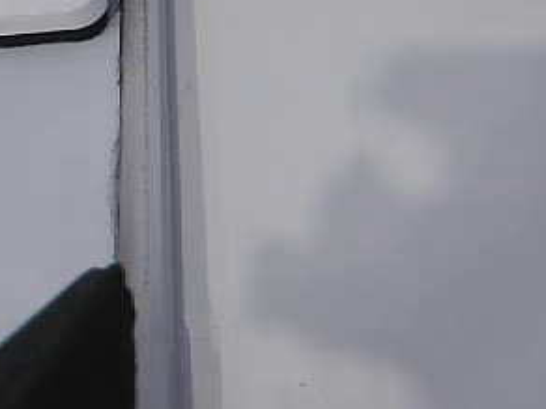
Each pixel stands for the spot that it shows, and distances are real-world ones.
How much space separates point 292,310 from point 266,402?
3.4 centimetres

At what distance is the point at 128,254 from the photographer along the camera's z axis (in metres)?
0.34

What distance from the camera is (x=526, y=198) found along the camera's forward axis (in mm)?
349

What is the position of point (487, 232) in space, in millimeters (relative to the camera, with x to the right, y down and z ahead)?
(81, 11, 343)

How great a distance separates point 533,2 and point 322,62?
0.10 metres

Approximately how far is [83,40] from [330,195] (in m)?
0.13

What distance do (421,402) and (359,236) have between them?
67 millimetres

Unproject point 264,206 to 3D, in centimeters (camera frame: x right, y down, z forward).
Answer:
(-0.3, 0.1, 35.8)

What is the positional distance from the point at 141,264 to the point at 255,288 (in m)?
0.04

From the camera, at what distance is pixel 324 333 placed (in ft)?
1.08

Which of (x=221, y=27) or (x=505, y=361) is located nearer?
(x=505, y=361)

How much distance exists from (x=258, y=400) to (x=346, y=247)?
65 mm

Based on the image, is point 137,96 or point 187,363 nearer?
point 187,363

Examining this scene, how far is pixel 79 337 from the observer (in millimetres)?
106

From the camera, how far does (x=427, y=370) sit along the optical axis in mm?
318

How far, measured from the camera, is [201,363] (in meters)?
0.33

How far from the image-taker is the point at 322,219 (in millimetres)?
352

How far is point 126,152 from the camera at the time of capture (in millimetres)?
367

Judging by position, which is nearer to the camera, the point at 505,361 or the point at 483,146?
the point at 505,361

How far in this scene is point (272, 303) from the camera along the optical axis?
13.24 inches

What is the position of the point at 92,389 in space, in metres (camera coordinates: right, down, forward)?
(-0.020, 0.021, 0.109)
